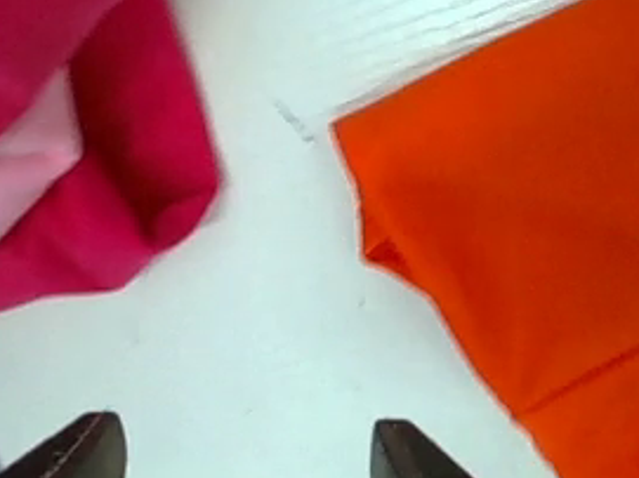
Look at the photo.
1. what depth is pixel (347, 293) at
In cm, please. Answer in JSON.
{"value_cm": 30.2}
